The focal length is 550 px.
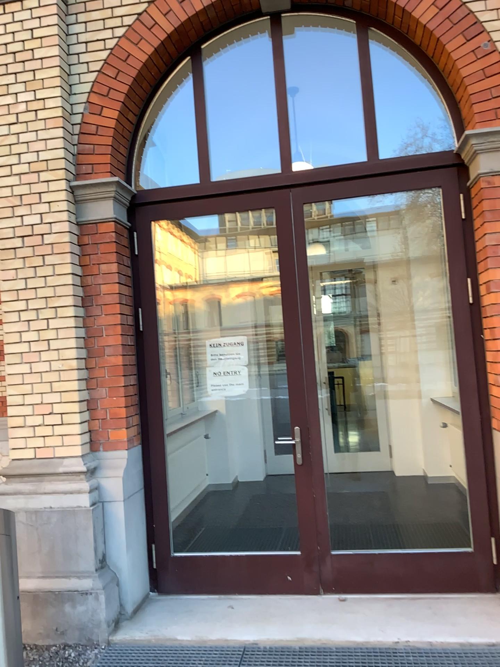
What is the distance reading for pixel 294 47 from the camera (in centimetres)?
436

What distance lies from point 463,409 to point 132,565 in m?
2.39

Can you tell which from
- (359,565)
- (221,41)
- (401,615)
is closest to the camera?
(401,615)

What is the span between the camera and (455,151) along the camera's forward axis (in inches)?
143

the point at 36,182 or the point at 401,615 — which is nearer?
the point at 401,615

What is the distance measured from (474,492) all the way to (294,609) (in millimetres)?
1358

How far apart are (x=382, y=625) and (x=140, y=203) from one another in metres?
3.13

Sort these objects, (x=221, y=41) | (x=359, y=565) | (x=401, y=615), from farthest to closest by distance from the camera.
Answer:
(x=221, y=41)
(x=359, y=565)
(x=401, y=615)

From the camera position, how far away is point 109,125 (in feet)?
12.4

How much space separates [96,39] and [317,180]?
180cm

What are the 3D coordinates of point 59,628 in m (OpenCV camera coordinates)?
(-1.12, 1.79, 3.27)

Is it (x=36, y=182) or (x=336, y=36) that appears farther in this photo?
(x=336, y=36)

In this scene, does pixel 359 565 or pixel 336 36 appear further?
pixel 336 36

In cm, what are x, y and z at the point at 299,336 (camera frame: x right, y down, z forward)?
(34, 7, 370)

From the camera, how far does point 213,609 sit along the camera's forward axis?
3.57 m

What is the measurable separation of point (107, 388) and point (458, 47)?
3114mm

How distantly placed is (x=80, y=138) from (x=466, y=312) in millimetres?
2802

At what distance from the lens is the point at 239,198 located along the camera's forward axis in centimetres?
384

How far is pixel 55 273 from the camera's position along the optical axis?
364 cm

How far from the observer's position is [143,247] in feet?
12.9

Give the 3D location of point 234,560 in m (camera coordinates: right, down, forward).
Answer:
(-0.10, 1.59, 3.74)

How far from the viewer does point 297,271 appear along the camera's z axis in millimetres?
3750

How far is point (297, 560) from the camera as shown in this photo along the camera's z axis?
12.1 ft
